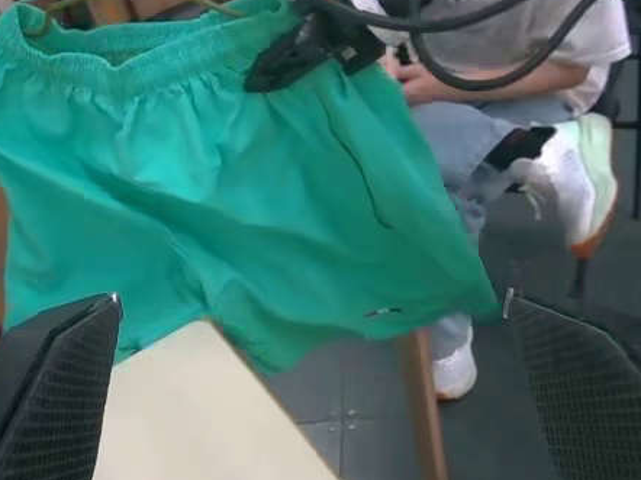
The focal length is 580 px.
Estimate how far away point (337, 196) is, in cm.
43.0
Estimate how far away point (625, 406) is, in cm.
7.3
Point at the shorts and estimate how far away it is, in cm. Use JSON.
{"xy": [213, 186], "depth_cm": 41.7}
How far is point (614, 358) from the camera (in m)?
0.075
